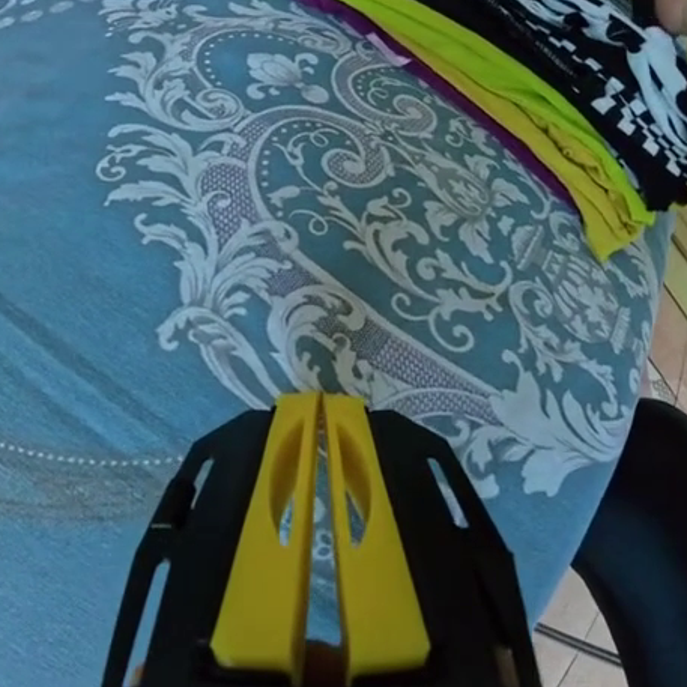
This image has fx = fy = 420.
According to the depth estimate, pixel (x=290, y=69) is thirty centimetres from the camera.
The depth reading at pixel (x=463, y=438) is twenty-four centimetres.
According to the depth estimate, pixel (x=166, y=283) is twenty-two centimetres from the camera.
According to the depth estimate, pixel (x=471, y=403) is twenty-five centimetres from the camera.
